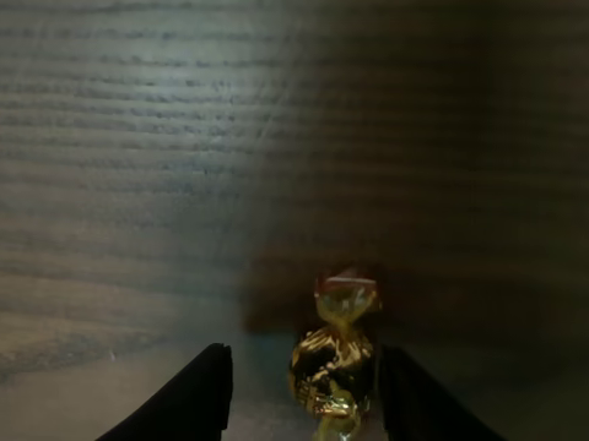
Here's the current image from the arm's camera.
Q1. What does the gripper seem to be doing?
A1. It seems to be lining up to pick up a shiny wrapped candy, which sits between its two fingers.

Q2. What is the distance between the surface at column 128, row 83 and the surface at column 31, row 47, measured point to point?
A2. 2.2 centimetres.

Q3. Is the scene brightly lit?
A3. No, the photo is quite dim, with only a soft patch of reflected light toward the upper left.

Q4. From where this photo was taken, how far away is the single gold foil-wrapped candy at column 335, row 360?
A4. 8.7 centimetres.

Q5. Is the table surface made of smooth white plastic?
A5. No, the surface is dark with a visible wood grain.

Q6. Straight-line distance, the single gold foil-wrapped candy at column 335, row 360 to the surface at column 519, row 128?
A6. 6.4 centimetres.

